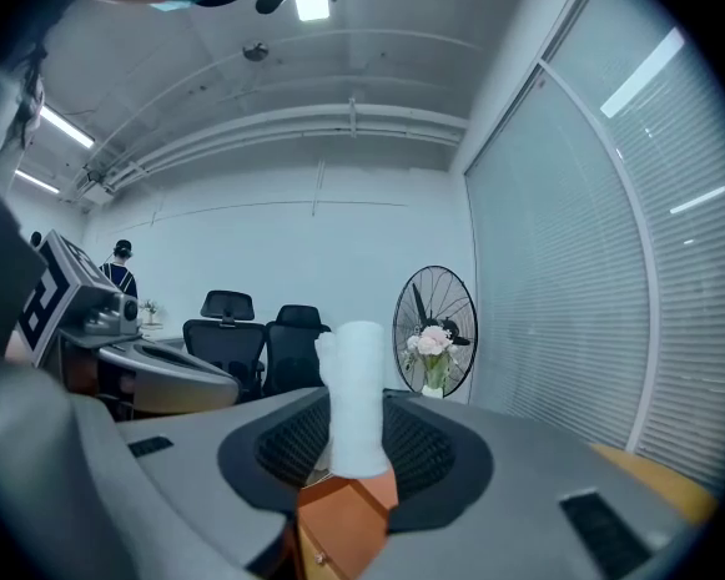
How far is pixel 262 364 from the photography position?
1.41 meters

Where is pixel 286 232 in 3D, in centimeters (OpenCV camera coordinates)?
(-72.9, -55.8, 169.2)

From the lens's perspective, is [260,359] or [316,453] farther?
[260,359]

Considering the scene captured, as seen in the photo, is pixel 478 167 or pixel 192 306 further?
pixel 192 306

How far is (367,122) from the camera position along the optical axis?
140.4 centimetres

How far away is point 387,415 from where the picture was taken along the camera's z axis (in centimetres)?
9.3

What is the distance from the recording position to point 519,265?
899 mm

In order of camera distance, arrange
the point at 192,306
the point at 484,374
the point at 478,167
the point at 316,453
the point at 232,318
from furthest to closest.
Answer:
the point at 192,306, the point at 478,167, the point at 484,374, the point at 232,318, the point at 316,453

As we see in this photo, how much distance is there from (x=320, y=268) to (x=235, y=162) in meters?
1.92

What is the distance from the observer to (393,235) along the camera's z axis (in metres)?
1.68

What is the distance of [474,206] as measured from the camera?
4.480 feet

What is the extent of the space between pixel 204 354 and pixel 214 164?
254.7 centimetres

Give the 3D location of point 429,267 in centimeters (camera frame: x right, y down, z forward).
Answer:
(41.9, -14.1, 113.4)

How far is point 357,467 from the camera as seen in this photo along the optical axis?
86 millimetres

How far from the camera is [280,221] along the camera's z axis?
1.71 m

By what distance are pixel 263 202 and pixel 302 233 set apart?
621 mm

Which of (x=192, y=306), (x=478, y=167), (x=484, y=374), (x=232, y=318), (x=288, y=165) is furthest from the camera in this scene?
(x=288, y=165)

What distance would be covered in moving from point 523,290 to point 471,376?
0.78m

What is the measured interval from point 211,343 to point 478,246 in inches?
79.43

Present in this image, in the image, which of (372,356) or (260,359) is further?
(260,359)

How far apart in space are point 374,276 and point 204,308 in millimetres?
1325

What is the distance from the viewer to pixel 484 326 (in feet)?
3.92

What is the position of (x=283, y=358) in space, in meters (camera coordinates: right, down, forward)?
(-0.628, 0.550, 1.379)
